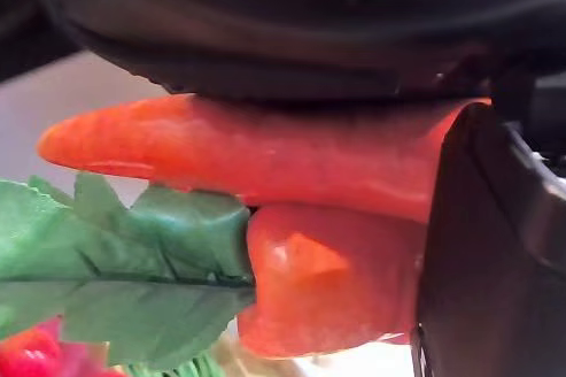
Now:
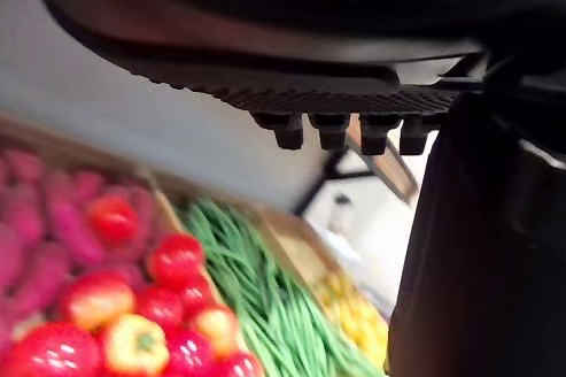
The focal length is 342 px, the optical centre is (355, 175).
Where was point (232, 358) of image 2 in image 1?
out of view
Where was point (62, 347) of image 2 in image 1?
out of view
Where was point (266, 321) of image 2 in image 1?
out of view
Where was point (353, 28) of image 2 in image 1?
on the gripper
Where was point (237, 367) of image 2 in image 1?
out of view
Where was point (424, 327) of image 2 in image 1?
on the gripper
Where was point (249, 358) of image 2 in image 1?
out of view
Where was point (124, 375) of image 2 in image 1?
out of view
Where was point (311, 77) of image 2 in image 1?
on the gripper
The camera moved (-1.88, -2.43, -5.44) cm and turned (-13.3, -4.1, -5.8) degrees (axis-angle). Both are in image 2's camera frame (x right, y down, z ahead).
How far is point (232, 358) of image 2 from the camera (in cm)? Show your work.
In image 1: out of view, so can't triangulate
Depth ≈ 46.8 cm
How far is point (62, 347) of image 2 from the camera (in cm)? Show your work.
In image 1: out of view, so can't triangulate
Depth ≈ 30.8 cm
